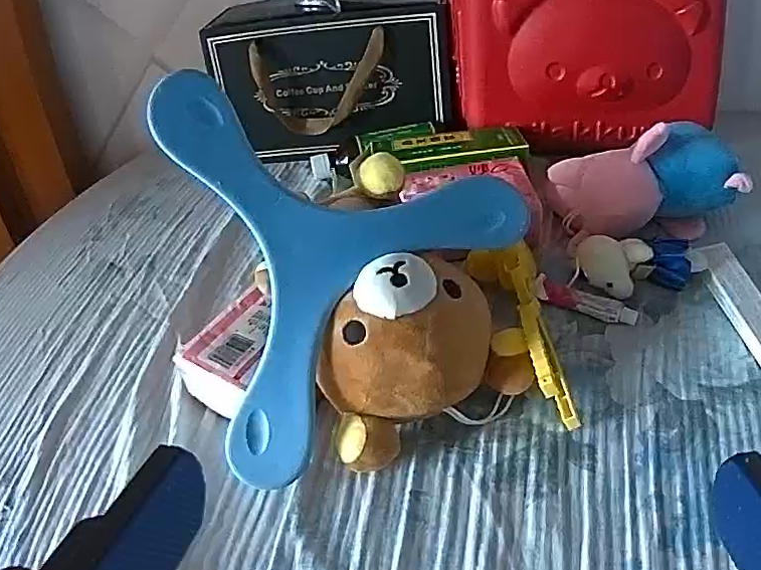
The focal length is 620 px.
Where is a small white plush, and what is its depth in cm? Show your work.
Position in the image: (607, 265)
Edge pixels: (578, 242), (635, 273)
Apparent size = sqrt((635 - 578)^2 + (273 - 242)^2) = 65 px
Actual size: about 5.2 cm
Depth = focal length * actual size / apparent size = 620 * 5.2 / 65 = 49.6 cm
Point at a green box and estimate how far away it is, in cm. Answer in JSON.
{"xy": [441, 145], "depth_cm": 61.8}
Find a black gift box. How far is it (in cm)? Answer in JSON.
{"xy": [331, 69], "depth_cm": 64.9}
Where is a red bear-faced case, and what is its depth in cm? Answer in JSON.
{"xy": [592, 39], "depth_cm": 56.9}
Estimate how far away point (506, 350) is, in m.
0.40
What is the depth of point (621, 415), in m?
0.40
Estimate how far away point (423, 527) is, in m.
0.35
